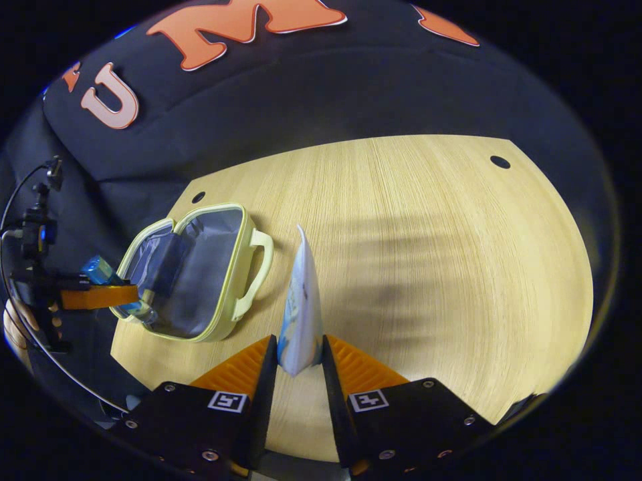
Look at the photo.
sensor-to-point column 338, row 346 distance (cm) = 12.3
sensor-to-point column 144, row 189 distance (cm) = 58.0
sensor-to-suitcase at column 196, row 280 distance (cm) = 37.2
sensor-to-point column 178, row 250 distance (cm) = 39.8
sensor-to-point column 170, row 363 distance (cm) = 27.5
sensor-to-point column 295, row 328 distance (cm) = 11.8
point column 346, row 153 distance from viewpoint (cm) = 50.2
